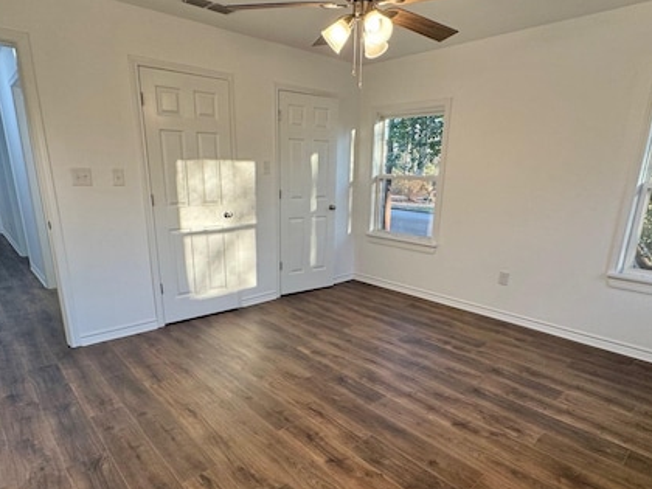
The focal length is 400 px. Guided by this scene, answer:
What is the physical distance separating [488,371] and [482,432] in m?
0.71

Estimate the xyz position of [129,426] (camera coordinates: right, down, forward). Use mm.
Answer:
(-1032, 965, 2025)

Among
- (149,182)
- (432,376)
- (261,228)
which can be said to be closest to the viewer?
(432,376)

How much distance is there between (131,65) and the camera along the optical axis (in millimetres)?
3013

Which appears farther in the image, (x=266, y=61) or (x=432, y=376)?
(x=266, y=61)

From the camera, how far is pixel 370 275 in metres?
4.78

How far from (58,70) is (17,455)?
2.32 metres

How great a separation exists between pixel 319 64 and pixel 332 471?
12.0 feet

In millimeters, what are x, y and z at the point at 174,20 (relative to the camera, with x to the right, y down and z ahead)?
(-1122, -1630, 3183)

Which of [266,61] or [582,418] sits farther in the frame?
[266,61]

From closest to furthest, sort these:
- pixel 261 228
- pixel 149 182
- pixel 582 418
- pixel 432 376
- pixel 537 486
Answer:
pixel 537 486 → pixel 582 418 → pixel 432 376 → pixel 149 182 → pixel 261 228

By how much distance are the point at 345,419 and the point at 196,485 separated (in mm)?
826

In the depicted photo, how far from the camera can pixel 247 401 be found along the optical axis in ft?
7.49

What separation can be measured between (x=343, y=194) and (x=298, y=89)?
1199mm

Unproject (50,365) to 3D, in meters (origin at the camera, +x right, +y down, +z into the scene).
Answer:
(-1.87, 0.84, 2.66)

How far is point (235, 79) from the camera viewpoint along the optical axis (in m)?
3.56

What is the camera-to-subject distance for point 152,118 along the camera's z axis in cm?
316

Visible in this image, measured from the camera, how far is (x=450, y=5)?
2.87 meters

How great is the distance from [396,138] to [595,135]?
6.21 feet

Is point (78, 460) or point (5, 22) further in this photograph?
point (5, 22)

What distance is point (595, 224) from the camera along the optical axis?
306cm

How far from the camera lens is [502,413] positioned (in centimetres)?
220

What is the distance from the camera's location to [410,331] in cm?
334
